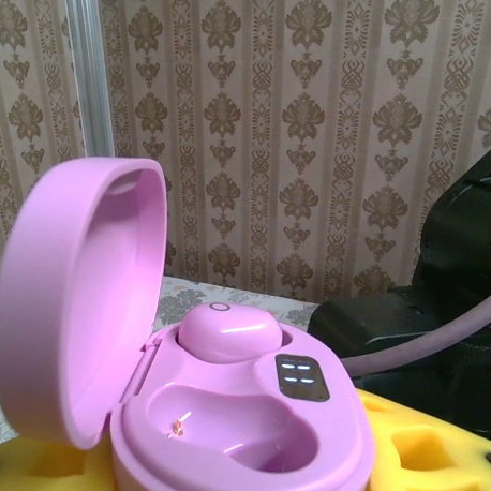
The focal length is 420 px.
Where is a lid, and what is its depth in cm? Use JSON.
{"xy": [50, 377], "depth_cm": 5.6}
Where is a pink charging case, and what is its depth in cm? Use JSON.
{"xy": [229, 413], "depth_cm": 7.6}
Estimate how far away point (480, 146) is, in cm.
58.5
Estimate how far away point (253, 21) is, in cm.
64.1
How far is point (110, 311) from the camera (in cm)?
9.7
